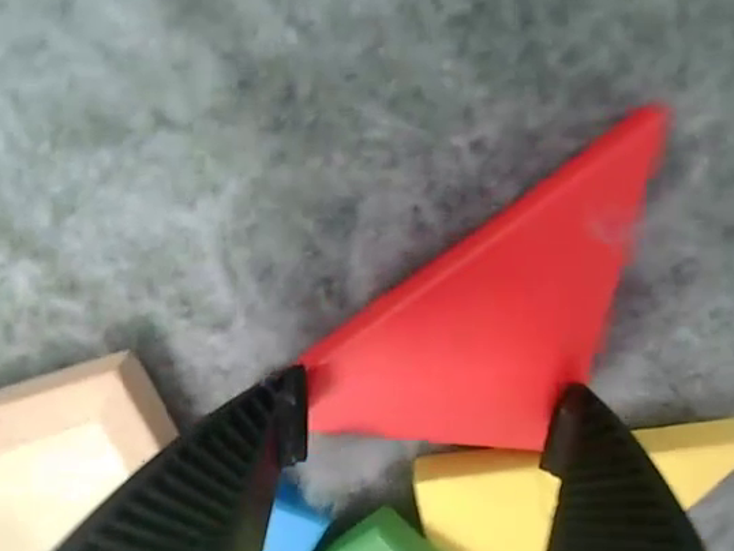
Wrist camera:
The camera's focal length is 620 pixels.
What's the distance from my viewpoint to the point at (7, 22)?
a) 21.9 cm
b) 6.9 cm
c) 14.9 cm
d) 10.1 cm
d)
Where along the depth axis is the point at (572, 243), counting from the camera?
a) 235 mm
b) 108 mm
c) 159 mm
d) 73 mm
b)
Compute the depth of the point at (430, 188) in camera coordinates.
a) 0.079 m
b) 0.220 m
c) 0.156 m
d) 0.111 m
d)
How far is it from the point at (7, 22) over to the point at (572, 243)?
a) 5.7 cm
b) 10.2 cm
b)
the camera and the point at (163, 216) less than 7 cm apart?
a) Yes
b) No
b)
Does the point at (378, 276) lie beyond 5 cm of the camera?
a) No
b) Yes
b)
